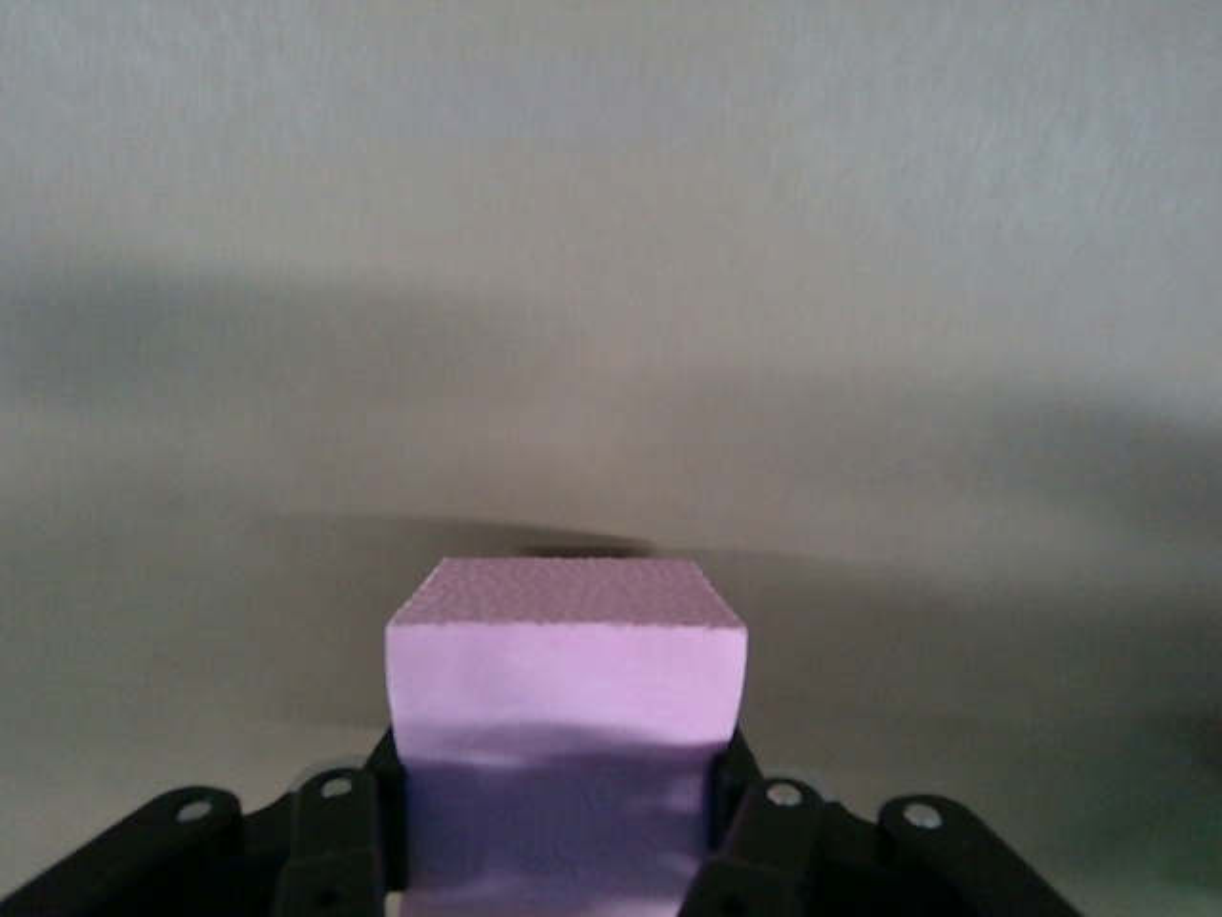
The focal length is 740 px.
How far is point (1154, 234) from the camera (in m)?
0.176
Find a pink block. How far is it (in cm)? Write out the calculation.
Location: (566, 692)
Opposite edges: (396, 736), (730, 736)
Span in pixels = 730 - 396 = 334 px
Real span: about 5.7 cm
Distance = focal length * real span / span in pixels = 740 * 5.7 / 334 = 12.6 cm
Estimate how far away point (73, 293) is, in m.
0.178
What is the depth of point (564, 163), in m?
0.170
